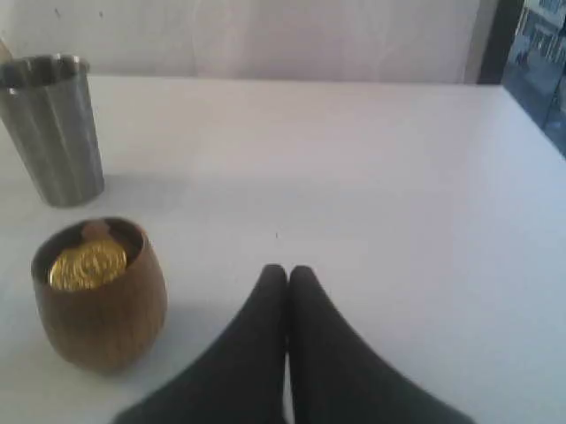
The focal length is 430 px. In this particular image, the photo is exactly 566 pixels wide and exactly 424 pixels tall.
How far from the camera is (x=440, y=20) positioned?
26.16 inches

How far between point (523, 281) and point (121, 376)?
286mm

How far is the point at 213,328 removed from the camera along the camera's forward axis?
11.51 inches

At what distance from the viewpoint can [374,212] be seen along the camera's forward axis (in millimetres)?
398

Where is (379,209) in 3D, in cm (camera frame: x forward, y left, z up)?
(40.1, -9.0, -1.6)

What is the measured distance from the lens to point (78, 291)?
0.24 metres

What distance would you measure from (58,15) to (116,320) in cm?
65.4

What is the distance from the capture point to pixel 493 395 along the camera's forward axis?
24.9 cm

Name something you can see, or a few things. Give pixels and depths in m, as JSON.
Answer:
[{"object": "wooden cup", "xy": [99, 293], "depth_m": 0.241}, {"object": "steel tumbler", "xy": [51, 129], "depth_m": 0.390}]

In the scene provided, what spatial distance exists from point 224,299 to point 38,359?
12.2cm

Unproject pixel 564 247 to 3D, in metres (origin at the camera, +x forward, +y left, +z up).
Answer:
(0.357, -0.229, -0.045)

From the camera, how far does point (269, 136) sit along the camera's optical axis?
53.6 cm

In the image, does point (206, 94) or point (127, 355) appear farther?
point (206, 94)

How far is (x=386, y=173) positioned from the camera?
0.46 meters

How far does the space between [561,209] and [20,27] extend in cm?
82.5

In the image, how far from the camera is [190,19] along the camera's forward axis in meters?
0.70

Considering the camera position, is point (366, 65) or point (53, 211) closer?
point (53, 211)

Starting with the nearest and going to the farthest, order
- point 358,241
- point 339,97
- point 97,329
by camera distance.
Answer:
point 97,329
point 358,241
point 339,97
